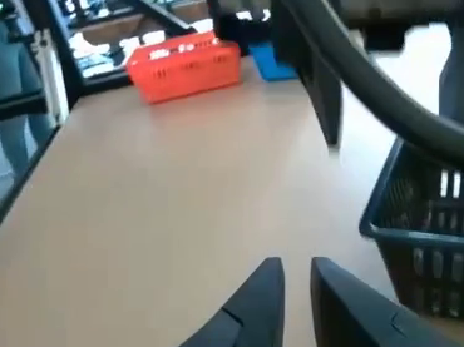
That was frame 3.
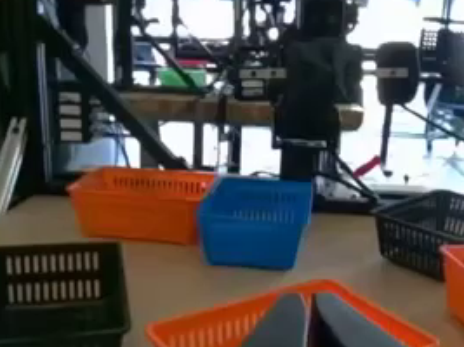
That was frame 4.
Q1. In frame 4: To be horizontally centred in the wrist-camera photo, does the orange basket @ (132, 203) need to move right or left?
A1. right

